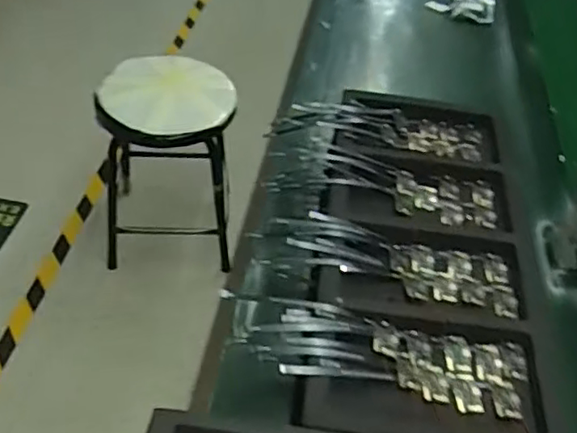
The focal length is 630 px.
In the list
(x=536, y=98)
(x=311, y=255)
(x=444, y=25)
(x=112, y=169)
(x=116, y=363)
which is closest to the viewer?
(x=311, y=255)

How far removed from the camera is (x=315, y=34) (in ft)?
4.067

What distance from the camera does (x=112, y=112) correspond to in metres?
1.314

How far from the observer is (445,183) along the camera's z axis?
785 millimetres

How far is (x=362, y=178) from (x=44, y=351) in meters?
1.031

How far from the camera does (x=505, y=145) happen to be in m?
0.861

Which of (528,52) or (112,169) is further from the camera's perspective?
(112,169)

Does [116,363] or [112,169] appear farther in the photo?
[112,169]

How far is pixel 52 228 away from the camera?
5.427 feet

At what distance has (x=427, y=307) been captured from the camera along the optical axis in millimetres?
633

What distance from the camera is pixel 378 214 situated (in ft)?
2.351

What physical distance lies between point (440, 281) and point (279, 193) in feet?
0.802

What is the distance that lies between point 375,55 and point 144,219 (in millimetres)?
1013

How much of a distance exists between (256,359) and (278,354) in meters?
0.033

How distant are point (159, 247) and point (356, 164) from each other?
1.022 meters

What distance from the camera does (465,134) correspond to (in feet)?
2.861

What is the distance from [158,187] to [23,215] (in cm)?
37.8

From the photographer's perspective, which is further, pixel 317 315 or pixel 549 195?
pixel 549 195

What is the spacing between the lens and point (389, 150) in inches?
32.22

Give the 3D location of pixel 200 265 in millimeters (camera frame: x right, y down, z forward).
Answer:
(-234, 129, 1664)

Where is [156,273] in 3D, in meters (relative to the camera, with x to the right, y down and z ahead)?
(-0.350, 0.151, 1.663)

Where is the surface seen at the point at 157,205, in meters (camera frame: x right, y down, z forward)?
(-0.396, -0.033, 1.899)

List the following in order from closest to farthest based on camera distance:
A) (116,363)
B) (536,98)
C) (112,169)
(536,98)
(116,363)
(112,169)
